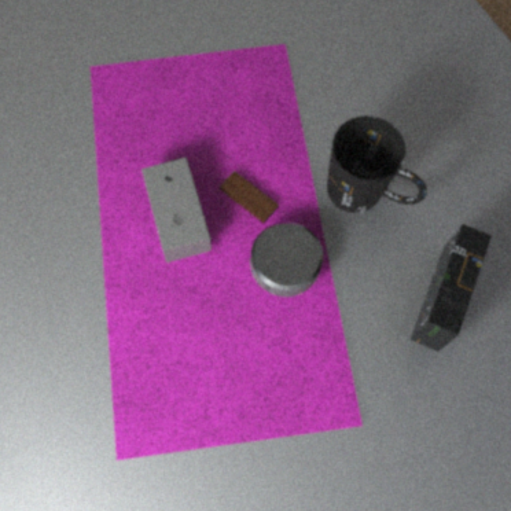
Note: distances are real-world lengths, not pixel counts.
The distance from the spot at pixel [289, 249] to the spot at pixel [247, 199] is 0.092 meters.
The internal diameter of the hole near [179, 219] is 0.016 meters.
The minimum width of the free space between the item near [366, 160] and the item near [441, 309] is 0.052 meters.
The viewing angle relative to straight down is 19 degrees.
